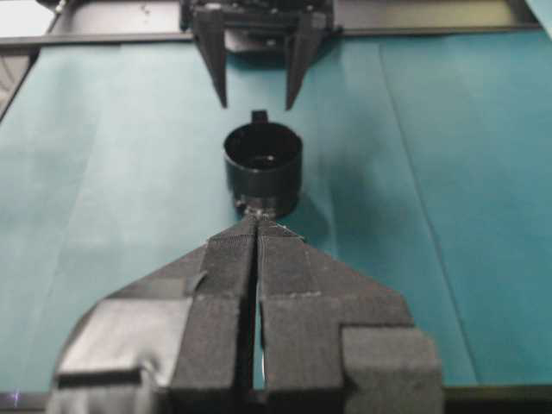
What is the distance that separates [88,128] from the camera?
602 mm

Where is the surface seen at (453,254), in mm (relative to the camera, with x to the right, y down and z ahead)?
(155, 34, 481)

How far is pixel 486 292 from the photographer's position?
453 millimetres

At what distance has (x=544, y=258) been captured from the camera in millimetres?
479

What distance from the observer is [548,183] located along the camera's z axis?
546mm

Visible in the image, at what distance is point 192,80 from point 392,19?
0.981ft

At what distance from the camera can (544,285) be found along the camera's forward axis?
0.458 m

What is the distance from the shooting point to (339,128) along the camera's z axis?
0.606 metres

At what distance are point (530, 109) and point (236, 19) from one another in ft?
1.234

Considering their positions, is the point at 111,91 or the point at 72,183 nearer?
the point at 72,183

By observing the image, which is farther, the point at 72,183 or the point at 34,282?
the point at 72,183

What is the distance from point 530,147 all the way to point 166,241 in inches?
15.21

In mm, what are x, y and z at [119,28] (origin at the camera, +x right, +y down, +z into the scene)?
(-203, -248, 741)

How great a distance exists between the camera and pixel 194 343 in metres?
0.078

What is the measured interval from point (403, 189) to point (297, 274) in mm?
454

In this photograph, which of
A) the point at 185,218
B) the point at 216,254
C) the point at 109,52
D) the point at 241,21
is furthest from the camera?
the point at 109,52

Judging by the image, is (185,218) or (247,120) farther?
(247,120)

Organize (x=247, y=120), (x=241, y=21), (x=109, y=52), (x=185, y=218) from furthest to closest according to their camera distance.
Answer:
1. (x=109, y=52)
2. (x=247, y=120)
3. (x=185, y=218)
4. (x=241, y=21)

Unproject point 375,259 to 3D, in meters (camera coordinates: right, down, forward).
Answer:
(0.088, 0.037, 0.477)

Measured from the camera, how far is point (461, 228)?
0.503 m

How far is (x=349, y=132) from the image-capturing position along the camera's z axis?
601mm

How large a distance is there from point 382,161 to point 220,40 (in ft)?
0.742

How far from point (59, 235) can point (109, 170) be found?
9.1 cm
